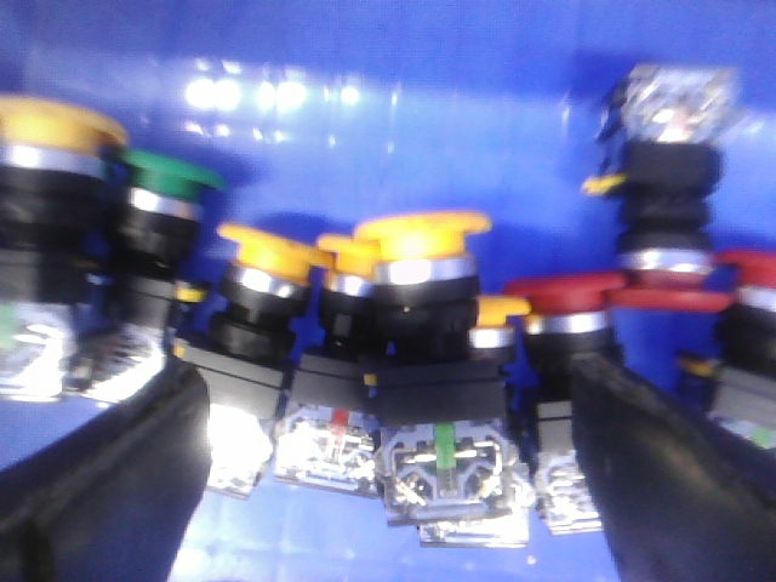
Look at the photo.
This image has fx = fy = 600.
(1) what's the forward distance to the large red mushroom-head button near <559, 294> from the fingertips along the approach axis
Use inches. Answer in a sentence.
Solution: The along-axis distance from the fingertips to the large red mushroom-head button near <559, 294> works out to 2.7 inches.
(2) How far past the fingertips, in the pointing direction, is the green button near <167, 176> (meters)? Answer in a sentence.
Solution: The gripper's remaining advance to be level with the green button near <167, 176> is 0.083 meters.
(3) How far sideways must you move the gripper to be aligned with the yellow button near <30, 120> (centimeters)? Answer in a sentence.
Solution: For the fingers to line up with the yellow button near <30, 120>, the hand should shift 9.0 centimeters left.
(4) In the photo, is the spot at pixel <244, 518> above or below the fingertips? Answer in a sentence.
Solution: The spot at pixel <244, 518> appears below the fingertips in the photo.
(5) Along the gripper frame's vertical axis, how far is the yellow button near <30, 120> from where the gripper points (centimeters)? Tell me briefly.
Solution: Go 5.3 centimeters up.
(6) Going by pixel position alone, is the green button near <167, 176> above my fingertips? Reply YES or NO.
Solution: YES.
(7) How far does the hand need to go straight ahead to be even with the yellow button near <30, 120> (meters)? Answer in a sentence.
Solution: Ignoring sideways offset, the yellow button near <30, 120> is ahead of the fingertips along the gripper's pointing direction by 0.061 meters.
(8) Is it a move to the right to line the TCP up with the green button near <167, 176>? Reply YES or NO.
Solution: NO
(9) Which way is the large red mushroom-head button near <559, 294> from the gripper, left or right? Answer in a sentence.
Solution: Compared with the jaws, the large red mushroom-head button near <559, 294> is off to the right.
